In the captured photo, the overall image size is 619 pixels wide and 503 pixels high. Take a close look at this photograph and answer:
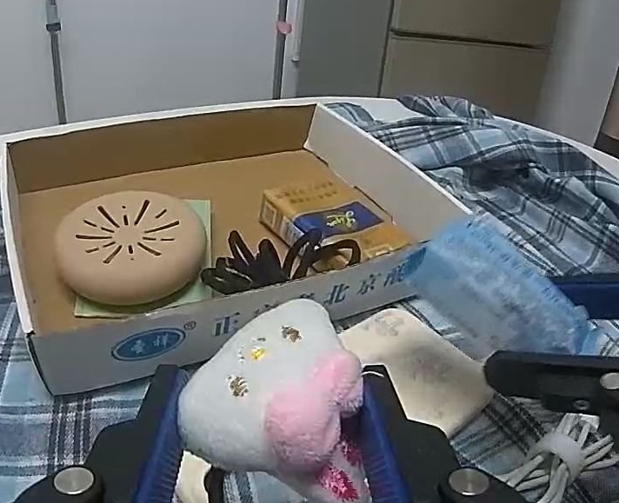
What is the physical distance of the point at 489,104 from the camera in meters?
1.275

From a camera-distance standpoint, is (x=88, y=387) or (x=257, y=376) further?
(x=88, y=387)

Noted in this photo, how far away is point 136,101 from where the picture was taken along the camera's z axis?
1.377 metres

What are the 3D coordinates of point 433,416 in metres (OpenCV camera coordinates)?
(0.053, 0.069, 0.214)

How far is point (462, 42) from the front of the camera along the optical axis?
113.5cm

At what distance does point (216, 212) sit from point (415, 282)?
174 mm

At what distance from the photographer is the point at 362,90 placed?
1225 millimetres

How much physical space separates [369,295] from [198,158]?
0.180m

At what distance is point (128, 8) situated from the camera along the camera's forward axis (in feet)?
4.003

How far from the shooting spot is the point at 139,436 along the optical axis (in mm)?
89

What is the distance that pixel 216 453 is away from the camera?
0.335 ft

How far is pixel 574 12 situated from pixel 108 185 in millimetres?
1551

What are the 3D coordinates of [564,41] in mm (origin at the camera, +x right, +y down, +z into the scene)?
(797, -639, 1424)

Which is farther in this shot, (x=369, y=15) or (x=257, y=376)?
(x=369, y=15)

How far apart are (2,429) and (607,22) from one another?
178.7cm

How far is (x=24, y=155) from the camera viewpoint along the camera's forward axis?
30.7cm

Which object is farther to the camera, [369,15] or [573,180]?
[369,15]
